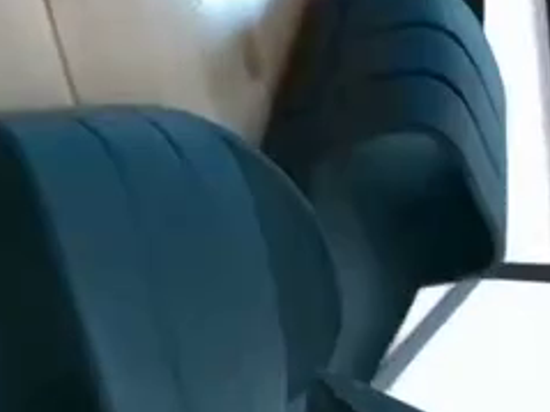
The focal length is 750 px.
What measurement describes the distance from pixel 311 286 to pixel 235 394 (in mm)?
43

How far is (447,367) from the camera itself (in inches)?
16.18

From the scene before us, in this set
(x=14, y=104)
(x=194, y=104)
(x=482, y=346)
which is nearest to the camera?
(x=14, y=104)

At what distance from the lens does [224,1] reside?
26.9 cm

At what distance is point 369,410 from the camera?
0.092 meters

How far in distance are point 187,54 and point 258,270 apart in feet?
0.299

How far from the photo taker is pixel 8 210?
0.499 feet

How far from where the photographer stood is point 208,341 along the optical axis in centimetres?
18.0

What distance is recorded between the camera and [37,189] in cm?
15.0

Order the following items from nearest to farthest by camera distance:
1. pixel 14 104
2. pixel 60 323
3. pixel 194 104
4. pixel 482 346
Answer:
pixel 60 323, pixel 14 104, pixel 194 104, pixel 482 346

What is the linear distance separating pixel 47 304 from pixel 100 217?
2.2 centimetres

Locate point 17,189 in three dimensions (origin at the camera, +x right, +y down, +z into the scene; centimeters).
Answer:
(-5.3, -0.4, 15.1)

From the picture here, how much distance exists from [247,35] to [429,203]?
88 mm

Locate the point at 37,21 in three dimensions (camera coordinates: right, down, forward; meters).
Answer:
(-0.065, -0.051, 0.203)

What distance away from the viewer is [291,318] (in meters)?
0.207

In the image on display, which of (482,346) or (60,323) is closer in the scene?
(60,323)

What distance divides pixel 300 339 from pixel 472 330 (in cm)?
24.5

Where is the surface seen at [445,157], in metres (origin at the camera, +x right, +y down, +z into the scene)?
(0.055, -0.016, 0.276)

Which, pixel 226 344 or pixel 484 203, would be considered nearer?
pixel 226 344

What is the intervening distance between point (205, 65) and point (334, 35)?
62 millimetres

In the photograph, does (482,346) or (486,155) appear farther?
(482,346)

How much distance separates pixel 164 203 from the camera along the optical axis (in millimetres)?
174

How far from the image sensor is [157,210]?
0.172 metres
